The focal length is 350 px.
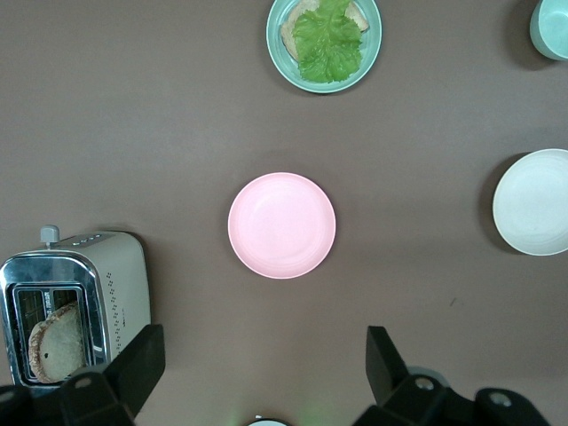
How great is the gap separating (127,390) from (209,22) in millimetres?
641

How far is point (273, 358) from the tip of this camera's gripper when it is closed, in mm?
585

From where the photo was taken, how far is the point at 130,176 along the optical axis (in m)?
0.651

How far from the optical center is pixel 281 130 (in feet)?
2.084

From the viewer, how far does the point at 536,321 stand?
68.4 cm

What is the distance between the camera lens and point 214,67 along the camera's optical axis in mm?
619

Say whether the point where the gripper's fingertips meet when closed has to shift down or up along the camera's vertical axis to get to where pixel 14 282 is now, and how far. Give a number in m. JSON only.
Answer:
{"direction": "down", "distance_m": 0.034}

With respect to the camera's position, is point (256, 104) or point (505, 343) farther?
point (505, 343)

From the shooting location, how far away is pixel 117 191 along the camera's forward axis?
0.655 meters

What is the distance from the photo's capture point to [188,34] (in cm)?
61.1

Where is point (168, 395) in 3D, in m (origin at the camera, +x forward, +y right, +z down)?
(0.718, -0.250, 0.376)

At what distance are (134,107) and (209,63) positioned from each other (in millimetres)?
160

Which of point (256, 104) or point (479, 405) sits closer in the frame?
point (479, 405)

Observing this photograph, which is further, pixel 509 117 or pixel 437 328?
pixel 437 328

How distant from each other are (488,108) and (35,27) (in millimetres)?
830

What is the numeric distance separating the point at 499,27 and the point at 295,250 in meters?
0.541

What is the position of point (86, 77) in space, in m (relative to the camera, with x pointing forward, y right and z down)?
(0.624, -0.366, -0.255)

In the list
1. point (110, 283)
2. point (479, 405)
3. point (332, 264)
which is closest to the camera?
point (479, 405)

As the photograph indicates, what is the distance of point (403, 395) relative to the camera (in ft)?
0.327

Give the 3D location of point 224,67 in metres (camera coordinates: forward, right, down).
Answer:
(0.619, -0.113, -0.269)

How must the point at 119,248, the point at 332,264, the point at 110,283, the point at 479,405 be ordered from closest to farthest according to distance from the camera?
1. the point at 479,405
2. the point at 110,283
3. the point at 119,248
4. the point at 332,264

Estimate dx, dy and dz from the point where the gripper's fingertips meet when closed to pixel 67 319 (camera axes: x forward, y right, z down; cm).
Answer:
(33.5, -31.1, 8.9)

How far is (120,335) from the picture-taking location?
0.556 m

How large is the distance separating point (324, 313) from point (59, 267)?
46.4cm

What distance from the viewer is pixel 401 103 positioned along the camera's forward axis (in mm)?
625

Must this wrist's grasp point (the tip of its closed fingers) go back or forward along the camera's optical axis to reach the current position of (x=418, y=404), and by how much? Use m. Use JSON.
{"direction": "back", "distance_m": 0.070}

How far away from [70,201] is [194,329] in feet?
1.146
